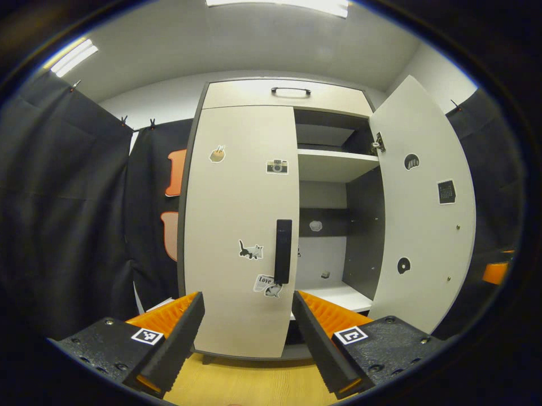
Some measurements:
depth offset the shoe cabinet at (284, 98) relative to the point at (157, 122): -770 millimeters
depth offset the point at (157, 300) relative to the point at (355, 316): 849 millimeters
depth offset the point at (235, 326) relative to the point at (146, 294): -548 millimeters
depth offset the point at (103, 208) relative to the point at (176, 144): -308 millimeters
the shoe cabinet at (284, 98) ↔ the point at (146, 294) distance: 1515 millimeters
